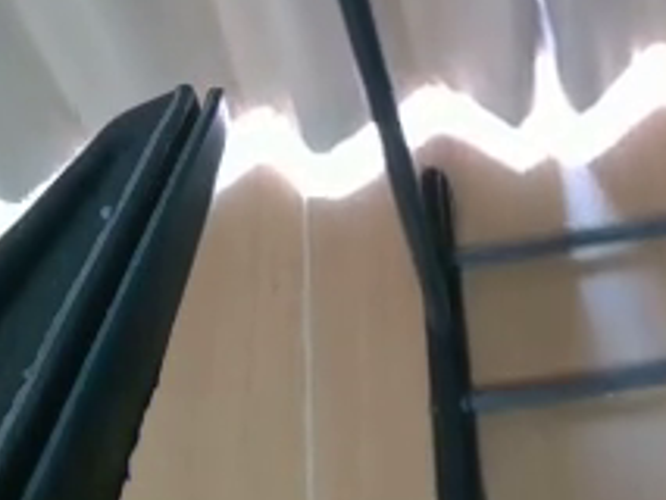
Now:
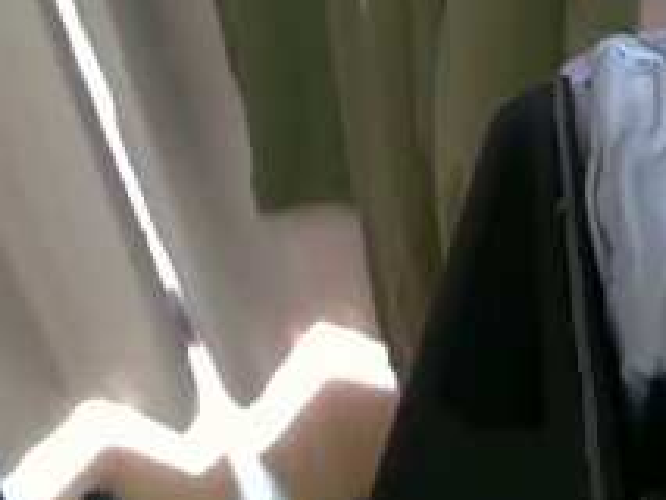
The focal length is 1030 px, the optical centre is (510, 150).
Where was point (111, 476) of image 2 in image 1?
[442, 160]
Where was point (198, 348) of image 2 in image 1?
[544, 40]
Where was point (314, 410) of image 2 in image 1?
[645, 131]
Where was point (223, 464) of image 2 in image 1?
[549, 166]
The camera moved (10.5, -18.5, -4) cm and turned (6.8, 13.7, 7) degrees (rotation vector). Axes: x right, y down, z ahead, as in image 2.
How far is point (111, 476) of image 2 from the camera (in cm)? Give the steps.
Match in image 1: (442, 160)
Lens distortion: small
Corrected for the turn = (442, 160) rotated by (-6.8, -13.7, -7) degrees = (194, 311)
Disparity in y = 311 - 476 = -165 px
Pixels from centre = 311 - 150 = 161 px
Depth = (focal length * move down - pixels from centre * move ahead) / disparity = (1030 * (-18.5) - 161 * (-4)) / (-165) = (-19055 - (-644)) / (-165) = -18411 / (-165) = 111.6 cm
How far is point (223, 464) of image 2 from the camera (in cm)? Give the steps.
Match in image 1: (549, 166)
Lens distortion: small
Corrected for the turn = (549, 166) rotated by (-6.8, -13.7, -7) degrees = (309, 301)
Disparity in y = 301 - 464 = -163 px
Pixels from centre = 301 - 150 = 151 px
Depth = (focal length * move down - pixels from centre * move ahead) / disparity = (1030 * (-18.5) - 151 * (-4)) / (-163) = (-19055 - (-604)) / (-163) = -18451 / (-163) = 113.2 cm
